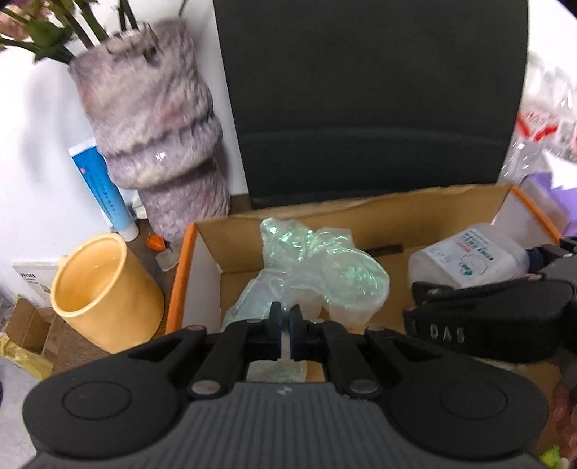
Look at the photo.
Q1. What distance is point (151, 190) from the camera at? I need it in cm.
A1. 25.5

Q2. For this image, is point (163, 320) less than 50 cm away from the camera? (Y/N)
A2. Y

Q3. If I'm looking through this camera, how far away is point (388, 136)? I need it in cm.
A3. 19.5

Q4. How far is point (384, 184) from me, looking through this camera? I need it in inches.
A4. 8.9

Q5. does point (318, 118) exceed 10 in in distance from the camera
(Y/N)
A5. N

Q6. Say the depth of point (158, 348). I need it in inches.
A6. 3.0

